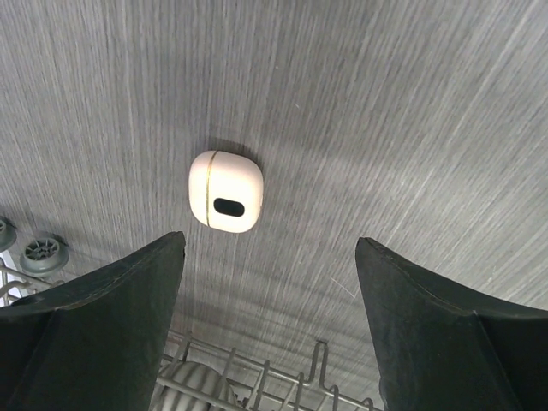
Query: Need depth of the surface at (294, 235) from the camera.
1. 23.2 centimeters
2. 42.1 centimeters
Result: 1
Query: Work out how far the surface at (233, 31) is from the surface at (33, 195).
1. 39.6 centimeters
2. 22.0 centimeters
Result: 2
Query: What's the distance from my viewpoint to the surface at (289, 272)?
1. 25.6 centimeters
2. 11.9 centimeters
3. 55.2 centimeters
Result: 1
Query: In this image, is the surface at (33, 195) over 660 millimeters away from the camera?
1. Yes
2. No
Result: 2
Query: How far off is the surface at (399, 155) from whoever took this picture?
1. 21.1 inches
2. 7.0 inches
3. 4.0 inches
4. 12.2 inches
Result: 2
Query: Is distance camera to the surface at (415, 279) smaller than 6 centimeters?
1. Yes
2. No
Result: 2
